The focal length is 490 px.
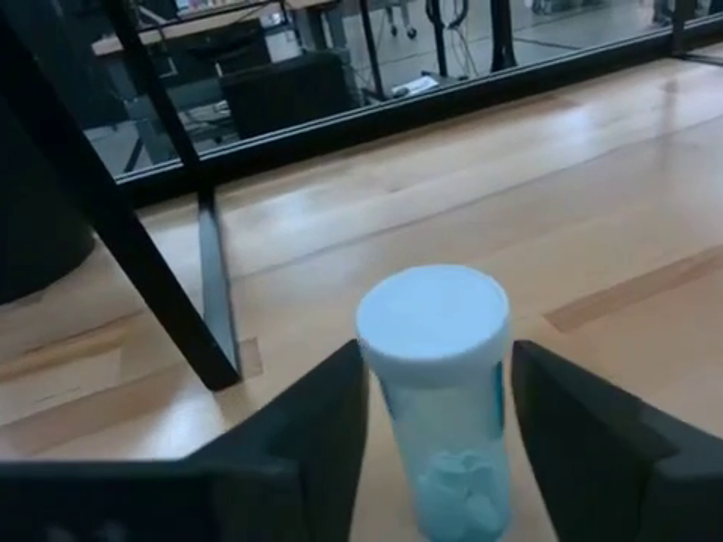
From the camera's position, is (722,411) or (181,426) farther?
(181,426)

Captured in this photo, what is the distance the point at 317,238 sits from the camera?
248mm

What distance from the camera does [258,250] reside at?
0.252 m

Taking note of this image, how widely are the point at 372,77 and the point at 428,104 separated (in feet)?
11.483

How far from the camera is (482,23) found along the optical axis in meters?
3.827

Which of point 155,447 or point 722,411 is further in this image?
point 155,447

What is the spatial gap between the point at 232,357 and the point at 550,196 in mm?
166

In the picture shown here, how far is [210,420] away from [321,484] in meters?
0.104

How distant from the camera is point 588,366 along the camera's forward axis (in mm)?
143

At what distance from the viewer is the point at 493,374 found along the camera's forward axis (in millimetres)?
82

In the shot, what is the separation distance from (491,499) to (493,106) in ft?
1.079

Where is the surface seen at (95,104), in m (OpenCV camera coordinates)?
(-2.206, -1.386, 4.216)

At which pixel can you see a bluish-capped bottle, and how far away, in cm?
[436, 395], 8.0 cm

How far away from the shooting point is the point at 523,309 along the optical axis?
0.563 ft

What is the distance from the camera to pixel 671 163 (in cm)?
23.8

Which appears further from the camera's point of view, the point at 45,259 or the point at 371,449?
the point at 45,259

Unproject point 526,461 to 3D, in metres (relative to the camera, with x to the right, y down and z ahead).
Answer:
(0.043, 0.049, 0.123)

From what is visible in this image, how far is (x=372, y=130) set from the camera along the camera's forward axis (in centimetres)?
35.6
